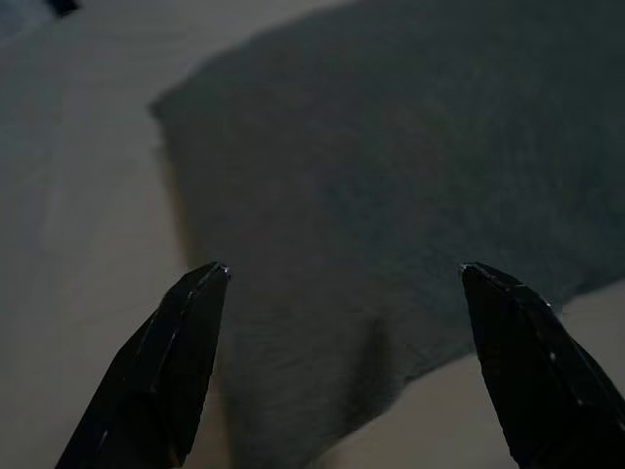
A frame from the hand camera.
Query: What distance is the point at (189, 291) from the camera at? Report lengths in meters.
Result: That's 0.084 meters.
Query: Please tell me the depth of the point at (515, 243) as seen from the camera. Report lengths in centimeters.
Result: Estimated at 15.8 centimeters.
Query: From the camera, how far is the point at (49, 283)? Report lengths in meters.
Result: About 0.291 meters from the camera.
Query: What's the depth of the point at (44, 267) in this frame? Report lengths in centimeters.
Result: Somewhere near 30.2 centimeters.
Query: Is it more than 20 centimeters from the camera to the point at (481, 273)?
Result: no
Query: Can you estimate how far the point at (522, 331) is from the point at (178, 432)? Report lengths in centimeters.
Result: Around 6.9 centimeters.
